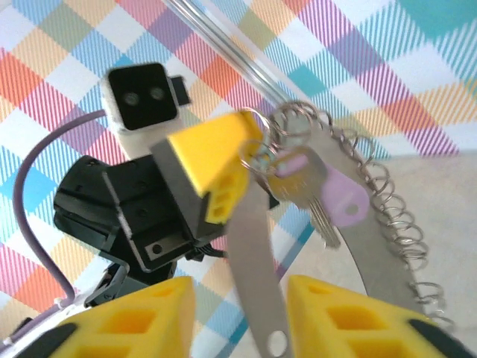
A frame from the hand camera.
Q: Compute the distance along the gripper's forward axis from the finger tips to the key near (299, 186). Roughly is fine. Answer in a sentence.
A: The key near (299, 186) lies ahead of the gripper tips, along the gripper axis, by 4 centimeters.
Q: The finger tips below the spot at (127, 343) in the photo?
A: No.
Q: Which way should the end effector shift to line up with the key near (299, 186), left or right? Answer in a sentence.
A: In this image, the key near (299, 186) sits on the gripper's right.
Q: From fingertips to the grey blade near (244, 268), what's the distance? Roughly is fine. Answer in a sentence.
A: The grey blade near (244, 268) lies roughly 1 centimeter from the fingertips.
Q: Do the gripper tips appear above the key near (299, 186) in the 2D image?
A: No.
